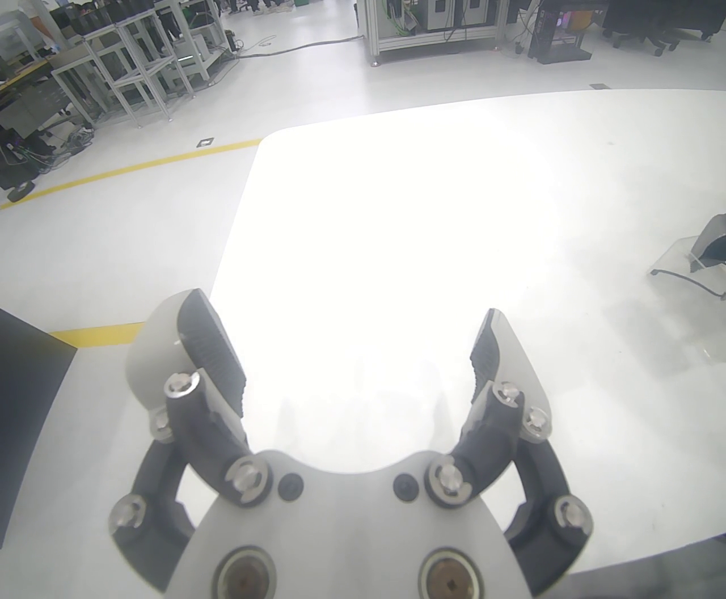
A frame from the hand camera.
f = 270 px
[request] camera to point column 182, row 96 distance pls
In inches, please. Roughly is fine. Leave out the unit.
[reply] 113
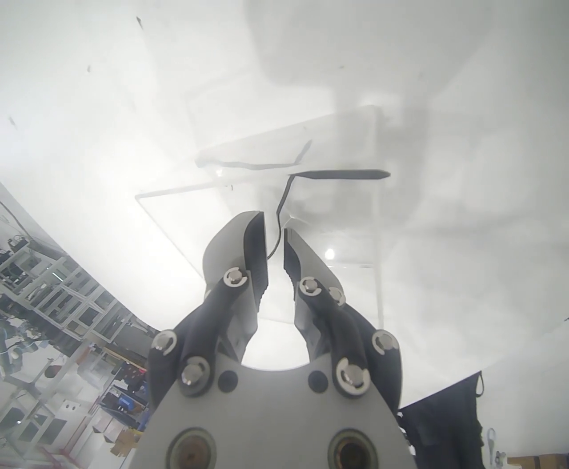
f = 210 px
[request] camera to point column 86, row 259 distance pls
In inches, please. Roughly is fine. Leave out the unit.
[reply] 14
